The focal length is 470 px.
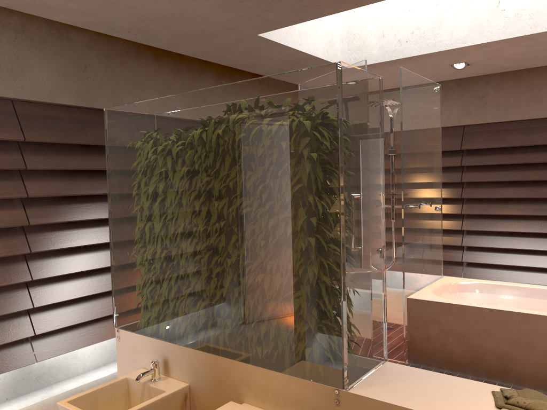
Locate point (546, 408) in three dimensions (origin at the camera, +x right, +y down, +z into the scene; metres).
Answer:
(0.86, 0.64, 1.49)

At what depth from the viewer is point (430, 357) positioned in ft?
11.3

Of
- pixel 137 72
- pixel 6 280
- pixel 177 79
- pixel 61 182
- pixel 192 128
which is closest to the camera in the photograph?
pixel 192 128

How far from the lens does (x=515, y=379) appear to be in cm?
311

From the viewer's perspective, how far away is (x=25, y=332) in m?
3.20

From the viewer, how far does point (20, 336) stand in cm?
316

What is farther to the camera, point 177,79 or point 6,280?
point 177,79

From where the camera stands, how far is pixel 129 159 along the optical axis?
2448mm

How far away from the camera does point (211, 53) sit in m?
4.05

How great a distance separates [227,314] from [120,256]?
2.61 ft

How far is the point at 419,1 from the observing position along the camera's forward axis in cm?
426

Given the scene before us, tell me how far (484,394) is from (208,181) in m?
1.37

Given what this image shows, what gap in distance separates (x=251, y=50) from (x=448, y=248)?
11.3ft

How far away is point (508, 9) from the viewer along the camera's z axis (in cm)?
383

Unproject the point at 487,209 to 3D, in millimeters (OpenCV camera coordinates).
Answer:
(2458, 52, 5430)

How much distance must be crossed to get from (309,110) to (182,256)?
0.95m

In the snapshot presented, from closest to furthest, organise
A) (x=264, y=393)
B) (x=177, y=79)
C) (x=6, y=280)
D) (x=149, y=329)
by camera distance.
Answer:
(x=264, y=393) → (x=149, y=329) → (x=6, y=280) → (x=177, y=79)

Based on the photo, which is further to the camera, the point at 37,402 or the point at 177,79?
the point at 177,79

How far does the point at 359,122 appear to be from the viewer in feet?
5.89

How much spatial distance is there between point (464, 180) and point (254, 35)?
3.24 meters

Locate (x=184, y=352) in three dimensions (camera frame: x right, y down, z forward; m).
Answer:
(-0.43, 0.71, 2.28)

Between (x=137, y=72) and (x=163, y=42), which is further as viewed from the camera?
(x=137, y=72)

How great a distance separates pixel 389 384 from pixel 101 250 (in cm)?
263
